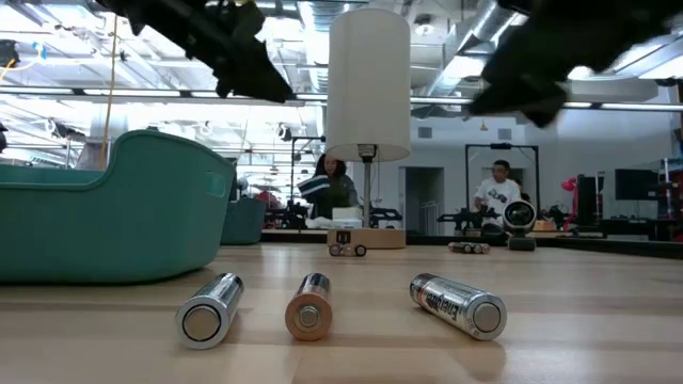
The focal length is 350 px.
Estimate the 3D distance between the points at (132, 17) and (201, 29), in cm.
7.8
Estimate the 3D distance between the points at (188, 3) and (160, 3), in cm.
3.3
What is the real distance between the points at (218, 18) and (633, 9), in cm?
43.9
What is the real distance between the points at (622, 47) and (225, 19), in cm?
43.0
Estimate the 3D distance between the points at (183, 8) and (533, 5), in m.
0.40
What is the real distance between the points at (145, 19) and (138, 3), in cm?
1.9
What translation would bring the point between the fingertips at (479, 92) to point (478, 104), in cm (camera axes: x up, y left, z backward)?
-0.4, -0.6, -1.8
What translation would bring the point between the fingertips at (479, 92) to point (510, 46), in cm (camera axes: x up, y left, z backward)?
2.2, -1.0, 2.4
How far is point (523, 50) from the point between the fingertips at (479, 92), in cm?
3.6
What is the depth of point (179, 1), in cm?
44.0
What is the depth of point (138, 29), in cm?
44.7
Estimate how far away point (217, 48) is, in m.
0.46
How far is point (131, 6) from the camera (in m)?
0.43
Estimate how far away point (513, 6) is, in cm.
29.0
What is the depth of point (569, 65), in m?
0.27
